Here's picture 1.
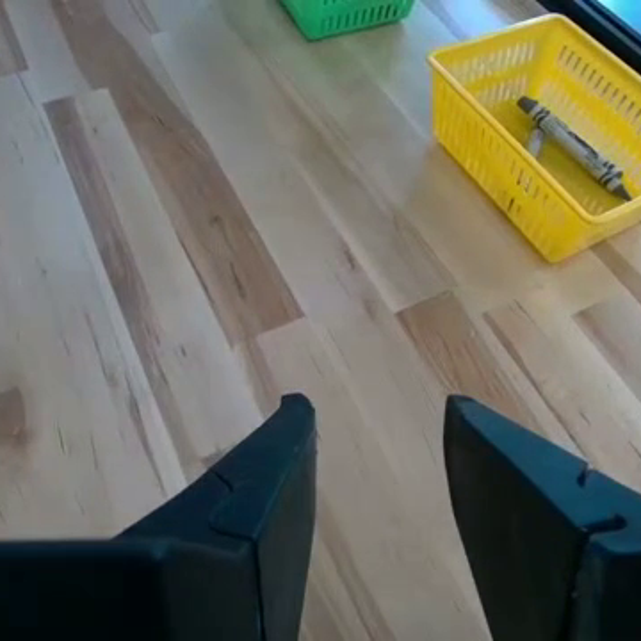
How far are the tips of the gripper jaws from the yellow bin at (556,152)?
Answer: Approx. 33.9 cm
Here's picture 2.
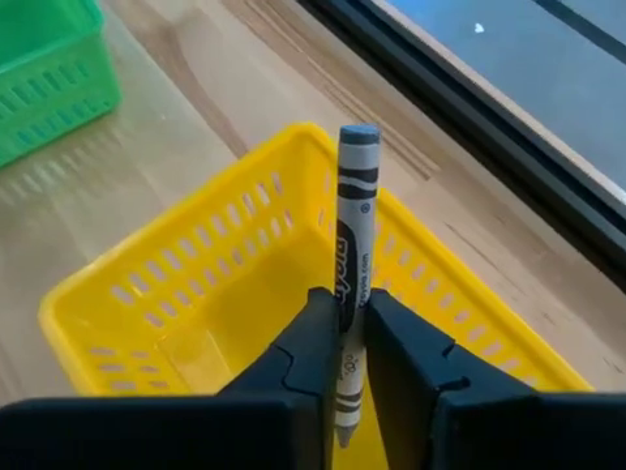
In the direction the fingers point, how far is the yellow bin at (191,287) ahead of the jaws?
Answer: Approx. 6.0 cm
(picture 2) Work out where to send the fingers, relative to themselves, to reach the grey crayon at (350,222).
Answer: 0.3 cm left, 2.7 cm up and 1.2 cm back
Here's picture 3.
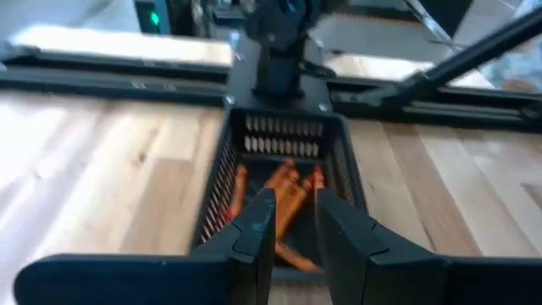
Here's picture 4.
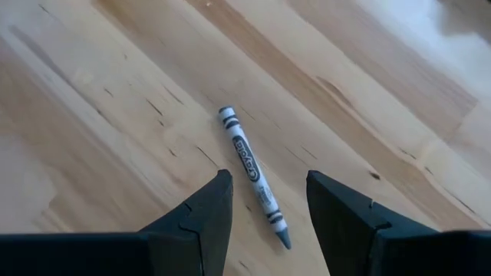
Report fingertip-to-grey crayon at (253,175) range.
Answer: Approx. 3.9 cm
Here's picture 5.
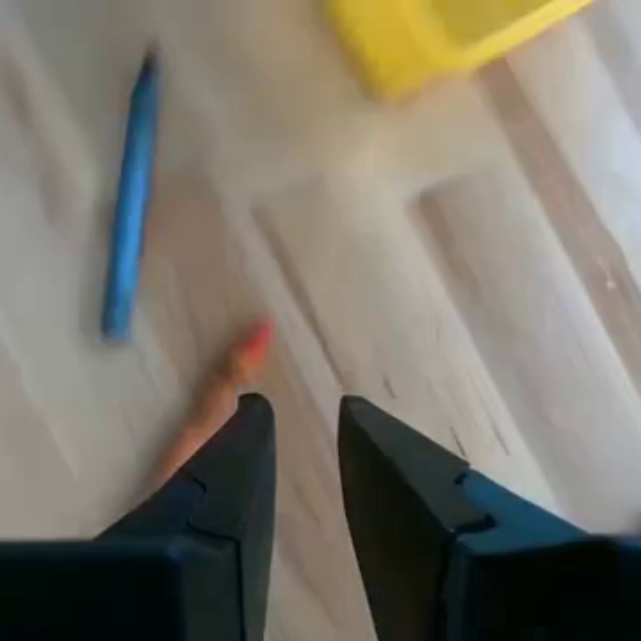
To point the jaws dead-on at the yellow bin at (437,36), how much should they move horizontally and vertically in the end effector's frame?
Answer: 3.1 cm right and 7.1 cm up
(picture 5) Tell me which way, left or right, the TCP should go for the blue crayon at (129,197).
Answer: Left
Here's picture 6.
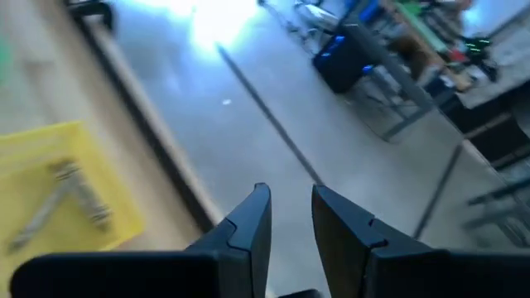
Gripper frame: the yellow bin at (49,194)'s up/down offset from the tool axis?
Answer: 9.8 cm down
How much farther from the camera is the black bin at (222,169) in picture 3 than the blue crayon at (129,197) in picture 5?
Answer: 4.0 cm
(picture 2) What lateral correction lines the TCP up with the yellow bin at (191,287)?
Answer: 6.2 cm left
